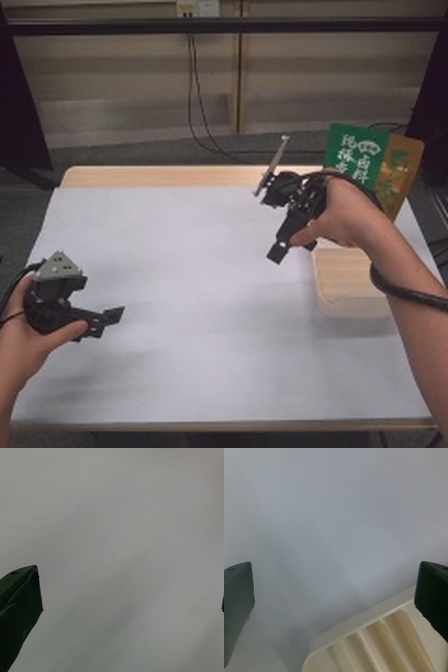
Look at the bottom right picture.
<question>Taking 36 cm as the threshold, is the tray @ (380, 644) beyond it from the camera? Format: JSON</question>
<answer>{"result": false}</answer>
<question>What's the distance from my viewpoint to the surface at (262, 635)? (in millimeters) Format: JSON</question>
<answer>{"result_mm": 228}</answer>
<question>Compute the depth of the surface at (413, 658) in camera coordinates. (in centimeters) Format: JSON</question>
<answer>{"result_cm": 24}</answer>
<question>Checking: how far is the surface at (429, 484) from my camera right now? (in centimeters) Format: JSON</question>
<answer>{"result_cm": 23}</answer>
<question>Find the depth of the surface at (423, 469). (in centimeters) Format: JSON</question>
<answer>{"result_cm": 23}</answer>
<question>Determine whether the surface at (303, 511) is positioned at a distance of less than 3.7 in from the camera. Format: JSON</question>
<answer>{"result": false}</answer>
